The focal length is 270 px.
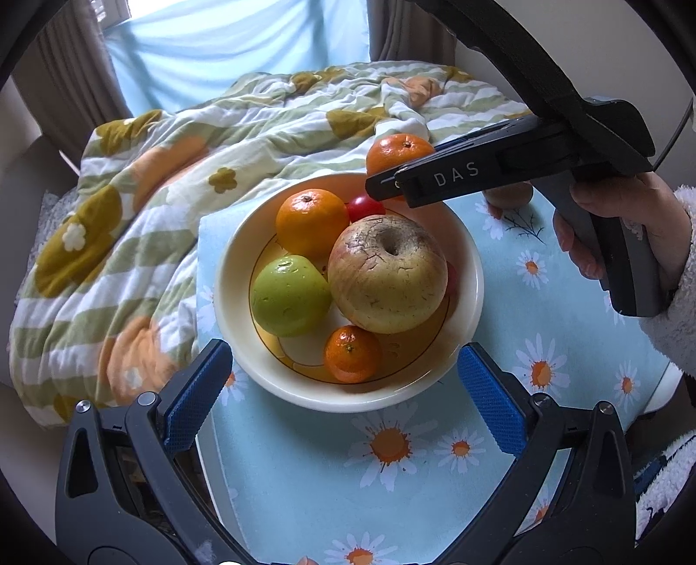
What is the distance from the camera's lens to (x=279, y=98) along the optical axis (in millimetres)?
808

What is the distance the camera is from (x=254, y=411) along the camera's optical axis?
0.168m

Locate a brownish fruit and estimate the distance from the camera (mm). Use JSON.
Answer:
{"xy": [509, 196], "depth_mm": 233}

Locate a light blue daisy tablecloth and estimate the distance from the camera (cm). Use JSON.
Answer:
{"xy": [435, 478], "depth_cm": 13.4}

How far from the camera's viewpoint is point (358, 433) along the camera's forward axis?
159mm

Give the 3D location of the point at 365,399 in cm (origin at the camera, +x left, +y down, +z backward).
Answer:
(-1.1, 7.7, -14.2)

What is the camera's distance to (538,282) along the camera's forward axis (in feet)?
0.673

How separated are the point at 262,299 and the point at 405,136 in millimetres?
154

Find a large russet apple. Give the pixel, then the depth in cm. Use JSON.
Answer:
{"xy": [387, 274], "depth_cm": 13.2}

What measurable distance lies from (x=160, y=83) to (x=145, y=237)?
1048mm

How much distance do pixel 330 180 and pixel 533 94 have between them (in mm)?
190

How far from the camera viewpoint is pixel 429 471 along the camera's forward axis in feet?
0.453

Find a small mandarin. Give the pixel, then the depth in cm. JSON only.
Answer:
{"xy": [353, 353], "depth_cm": 15.4}

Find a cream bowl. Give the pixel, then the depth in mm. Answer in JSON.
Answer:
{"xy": [470, 278], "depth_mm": 180}

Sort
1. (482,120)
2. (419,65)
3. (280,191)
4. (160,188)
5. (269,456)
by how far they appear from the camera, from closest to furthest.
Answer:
(269,456), (280,191), (160,188), (482,120), (419,65)

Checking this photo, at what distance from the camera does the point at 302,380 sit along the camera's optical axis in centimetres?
16.7

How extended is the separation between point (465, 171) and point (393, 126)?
48.2 cm

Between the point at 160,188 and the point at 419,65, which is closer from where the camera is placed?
the point at 160,188

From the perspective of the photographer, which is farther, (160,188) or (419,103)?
(419,103)

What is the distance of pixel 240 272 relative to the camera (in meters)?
0.210

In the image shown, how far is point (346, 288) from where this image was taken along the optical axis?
13.9cm

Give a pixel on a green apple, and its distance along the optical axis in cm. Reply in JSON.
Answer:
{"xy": [289, 296], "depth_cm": 15.9}

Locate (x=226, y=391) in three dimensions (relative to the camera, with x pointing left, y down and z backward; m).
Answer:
(0.093, 0.097, -0.176)
